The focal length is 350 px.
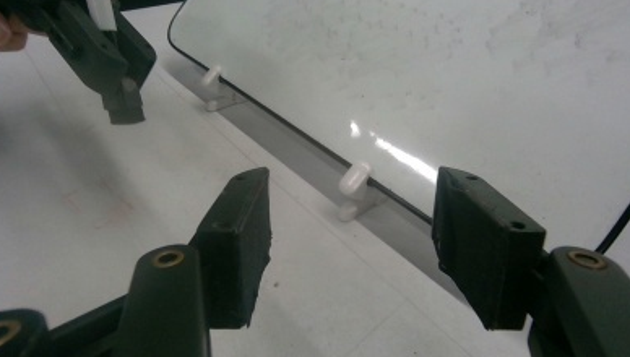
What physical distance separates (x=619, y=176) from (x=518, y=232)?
0.129 meters

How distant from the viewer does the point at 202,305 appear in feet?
0.183

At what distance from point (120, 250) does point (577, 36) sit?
0.895 feet

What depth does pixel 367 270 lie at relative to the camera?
0.197 metres

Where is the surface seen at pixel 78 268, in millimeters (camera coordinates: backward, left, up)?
(-193, 128, -49)

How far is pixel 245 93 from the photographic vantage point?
0.280 m

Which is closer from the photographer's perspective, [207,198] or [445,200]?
[445,200]

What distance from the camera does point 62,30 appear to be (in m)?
0.165

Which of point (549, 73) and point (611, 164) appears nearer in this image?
point (611, 164)

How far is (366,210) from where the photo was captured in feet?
0.751

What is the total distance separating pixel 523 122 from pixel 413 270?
98 millimetres

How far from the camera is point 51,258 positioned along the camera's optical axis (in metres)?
0.197

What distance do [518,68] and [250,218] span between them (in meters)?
0.180

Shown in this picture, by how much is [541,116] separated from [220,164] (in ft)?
0.672

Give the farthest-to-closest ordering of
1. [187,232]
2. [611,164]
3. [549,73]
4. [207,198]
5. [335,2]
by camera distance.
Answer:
[335,2]
[207,198]
[187,232]
[549,73]
[611,164]

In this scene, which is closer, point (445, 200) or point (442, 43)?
point (445, 200)

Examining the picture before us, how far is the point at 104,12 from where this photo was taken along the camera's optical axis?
0.164 metres

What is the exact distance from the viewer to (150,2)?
0.567 m

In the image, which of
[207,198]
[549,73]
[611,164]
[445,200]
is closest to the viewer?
[445,200]

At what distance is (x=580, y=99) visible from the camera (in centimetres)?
17.0

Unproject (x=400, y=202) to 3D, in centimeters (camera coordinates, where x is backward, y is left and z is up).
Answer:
(-19.7, -4.8, -1.3)

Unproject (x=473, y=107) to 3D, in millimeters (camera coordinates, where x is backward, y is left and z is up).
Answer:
(-193, -88, 39)

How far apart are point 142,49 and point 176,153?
10.6 centimetres
